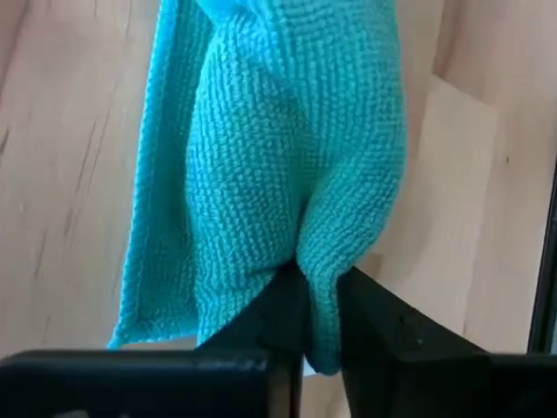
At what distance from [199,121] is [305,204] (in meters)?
0.037

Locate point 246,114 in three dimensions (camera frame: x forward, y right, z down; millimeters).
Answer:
(97, -8, -24)

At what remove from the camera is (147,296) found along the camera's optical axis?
0.109 m

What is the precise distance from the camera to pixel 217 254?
3.97 inches

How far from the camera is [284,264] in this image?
9.8 cm

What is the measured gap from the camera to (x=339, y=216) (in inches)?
3.96

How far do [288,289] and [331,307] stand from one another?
1.7cm

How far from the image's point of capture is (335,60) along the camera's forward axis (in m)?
0.099

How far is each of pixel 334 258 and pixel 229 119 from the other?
0.045m

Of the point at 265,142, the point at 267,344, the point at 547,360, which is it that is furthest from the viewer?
the point at 265,142

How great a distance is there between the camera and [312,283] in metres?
0.097

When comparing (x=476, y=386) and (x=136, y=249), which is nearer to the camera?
(x=476, y=386)

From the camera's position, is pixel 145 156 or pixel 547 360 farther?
pixel 145 156

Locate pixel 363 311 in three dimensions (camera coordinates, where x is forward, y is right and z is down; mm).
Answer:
(76, 18, 21)

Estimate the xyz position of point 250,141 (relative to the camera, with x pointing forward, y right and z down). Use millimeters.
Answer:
(97, -7, -17)

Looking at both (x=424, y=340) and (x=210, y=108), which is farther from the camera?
(x=210, y=108)

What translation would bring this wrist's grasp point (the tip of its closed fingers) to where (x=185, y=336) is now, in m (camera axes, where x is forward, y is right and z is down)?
(0.004, -0.041, 0.018)

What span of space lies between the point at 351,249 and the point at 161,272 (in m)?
0.055

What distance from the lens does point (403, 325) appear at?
67mm

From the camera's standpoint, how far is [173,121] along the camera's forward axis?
11.3 centimetres

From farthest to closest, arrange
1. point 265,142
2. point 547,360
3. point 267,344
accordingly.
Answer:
point 265,142
point 267,344
point 547,360

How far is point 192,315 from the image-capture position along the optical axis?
0.112m

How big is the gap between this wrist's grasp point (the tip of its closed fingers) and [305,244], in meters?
0.014

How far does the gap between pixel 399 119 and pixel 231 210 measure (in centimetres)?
5.4

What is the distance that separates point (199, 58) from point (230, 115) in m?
0.030
